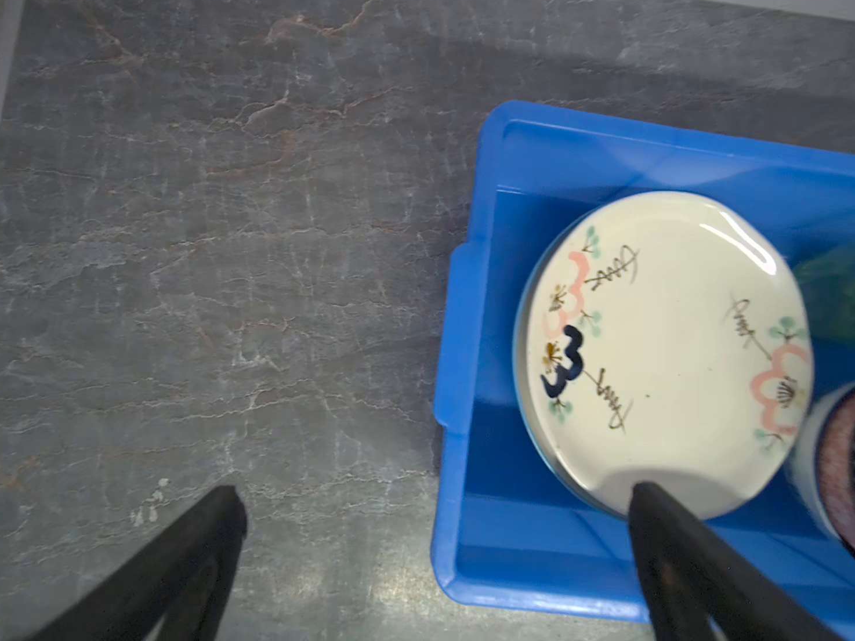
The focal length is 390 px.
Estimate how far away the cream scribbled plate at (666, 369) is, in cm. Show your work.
True size ≈ 20.6 cm
Edge pixels: (514, 348), (812, 359)
Size in pixels = √((812 - 514)² + (359 - 348)²) = 298 px
Distance = focal length × true size / size in pixels = 390 × 20.6 / 298 = 27.0 cm
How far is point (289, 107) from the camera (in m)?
0.31
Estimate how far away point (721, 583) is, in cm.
6.6
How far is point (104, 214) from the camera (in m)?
0.30
